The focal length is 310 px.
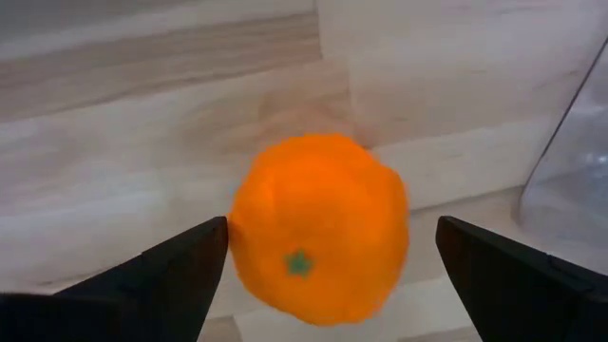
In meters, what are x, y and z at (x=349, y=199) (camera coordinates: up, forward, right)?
(-0.008, 0.103, 0.014)

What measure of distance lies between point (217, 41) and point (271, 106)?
3.4 cm

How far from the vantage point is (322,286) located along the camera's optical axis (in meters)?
0.105

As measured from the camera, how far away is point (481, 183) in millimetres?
156

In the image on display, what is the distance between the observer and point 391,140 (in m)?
0.145

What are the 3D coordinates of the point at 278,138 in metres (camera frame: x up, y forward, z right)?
(0.017, 0.142, -0.013)

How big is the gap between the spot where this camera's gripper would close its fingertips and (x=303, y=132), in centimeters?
5.1

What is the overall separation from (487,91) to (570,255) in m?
0.118

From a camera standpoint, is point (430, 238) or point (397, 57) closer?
point (397, 57)

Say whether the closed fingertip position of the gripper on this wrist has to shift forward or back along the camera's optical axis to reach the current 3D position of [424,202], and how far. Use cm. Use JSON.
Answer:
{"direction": "forward", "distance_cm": 5.0}

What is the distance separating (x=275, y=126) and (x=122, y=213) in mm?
90

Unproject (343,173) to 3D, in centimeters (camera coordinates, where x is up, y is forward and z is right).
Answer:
(0.0, 10.7, 1.3)

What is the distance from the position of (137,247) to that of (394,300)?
0.149 m

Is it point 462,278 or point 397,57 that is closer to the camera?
point 462,278

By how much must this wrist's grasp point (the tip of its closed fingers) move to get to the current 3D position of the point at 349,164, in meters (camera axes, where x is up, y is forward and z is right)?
(0.022, 0.001, 0.005)

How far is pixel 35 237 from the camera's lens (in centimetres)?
15.6

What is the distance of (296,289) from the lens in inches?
4.21

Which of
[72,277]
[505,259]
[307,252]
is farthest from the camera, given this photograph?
[72,277]

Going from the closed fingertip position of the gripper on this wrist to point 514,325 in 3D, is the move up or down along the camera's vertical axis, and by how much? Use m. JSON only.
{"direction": "down", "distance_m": 0.018}

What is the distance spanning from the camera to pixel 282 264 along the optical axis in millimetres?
107

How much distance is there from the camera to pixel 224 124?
139mm

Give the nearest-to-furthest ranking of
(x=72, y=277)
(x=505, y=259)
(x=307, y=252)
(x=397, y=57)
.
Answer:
(x=505, y=259) < (x=307, y=252) < (x=397, y=57) < (x=72, y=277)

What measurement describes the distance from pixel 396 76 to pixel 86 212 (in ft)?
0.532

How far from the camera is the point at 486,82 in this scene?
13.7 centimetres

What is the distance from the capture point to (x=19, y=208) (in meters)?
0.149

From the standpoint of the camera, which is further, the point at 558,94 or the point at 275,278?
the point at 558,94

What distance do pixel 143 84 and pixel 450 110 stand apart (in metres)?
0.137
